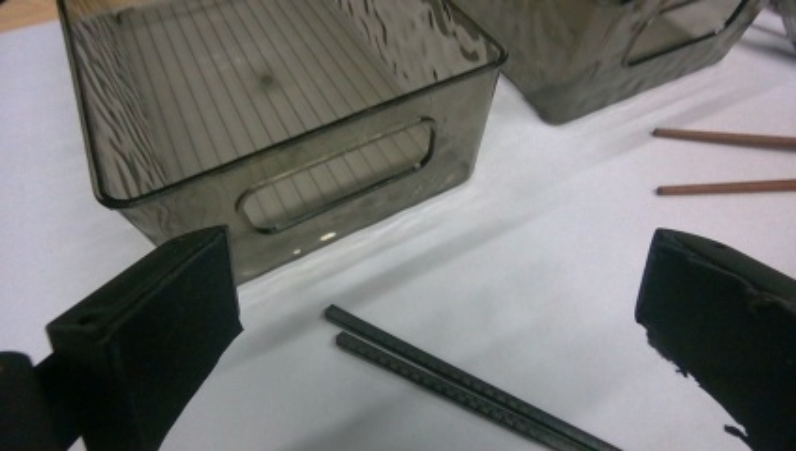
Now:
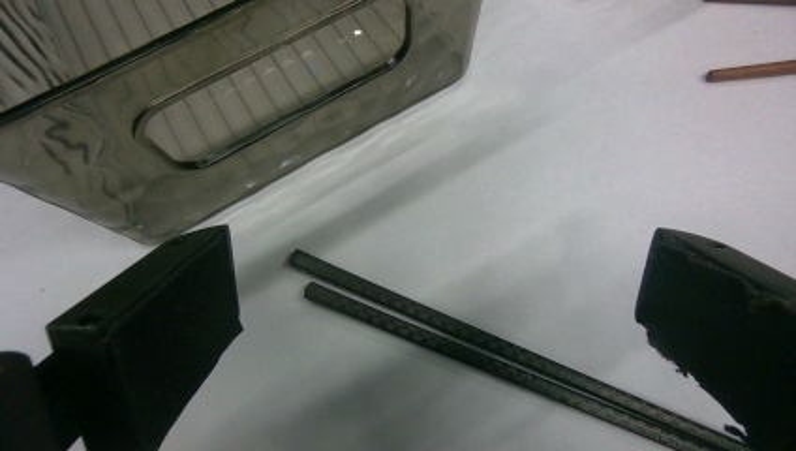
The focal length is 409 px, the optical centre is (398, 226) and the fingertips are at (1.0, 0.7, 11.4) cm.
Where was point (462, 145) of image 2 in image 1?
[467, 231]
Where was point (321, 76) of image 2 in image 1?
[360, 175]
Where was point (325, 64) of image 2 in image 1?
[364, 167]
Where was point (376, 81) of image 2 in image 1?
[405, 179]
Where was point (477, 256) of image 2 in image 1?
[477, 318]
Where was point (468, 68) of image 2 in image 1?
[472, 174]
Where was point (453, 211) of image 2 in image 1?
[459, 282]
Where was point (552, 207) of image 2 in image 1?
[539, 283]
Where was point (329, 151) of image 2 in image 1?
[360, 229]
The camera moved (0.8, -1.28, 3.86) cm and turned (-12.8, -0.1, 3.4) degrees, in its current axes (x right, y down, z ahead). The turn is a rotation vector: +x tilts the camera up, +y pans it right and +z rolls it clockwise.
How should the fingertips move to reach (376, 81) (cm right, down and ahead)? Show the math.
Match in image 1: (405, 179)
Lens distortion: small
Without the rotation = (405, 179) rotated by (12.8, 0.1, -3.4) degrees = (400, 82)
Shift in x = 400 - 376 = 24 px
Pixels from centre = 400 - 398 = 2 px
Depth = (focal length * move right - pixels from centre * move ahead) / shift = (409 * 0.8 - 2 * 3.86) / 24 = (327.2 - 7.72) / 24 = 319.48 / 24 = 13.3 cm
Right of the camera = (x - centre x) * depth / focal length = (376 - 398) * 13.3 / 409 = -0.7 cm
Down from the camera = (y - centre y) * depth / focal length = (81 - 226) * 13.3 / 409 = -4.7 cm
From the fingertips = (right, down, depth) - fingertips = (-0.7, -4.7, 13.3) - (1.0, 0.7, 11.4) = (-1.7, -5.4, 1.9) cm
Would the fingertips close on that exact spot? no
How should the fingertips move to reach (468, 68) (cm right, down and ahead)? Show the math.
Match in image 1: (472, 174)
Lens distortion: small
Without the rotation = (472, 174) rotated by (12.8, 0.1, -3.4) degrees = (471, 72)
Shift in y = 72 - 68 = 4 px, too small to triangulate
Depth by eye ≈ 17.7 cm
Right of the camera = (x - centre x) * depth / focal length = (468 - 398) * 17.7 / 409 = 3.0 cm
Down from the camera = (y - centre y) * depth / focal length = (68 - 226) * 17.7 / 409 = -6.8 cm
From the fingertips = (right, down, depth) - fingertips = (3.0, -6.8, 17.7) - (1.0, 0.7, 11.4) = (2.0, -7.5, 6.3) cm
Would the fingertips close on that exact spot? no
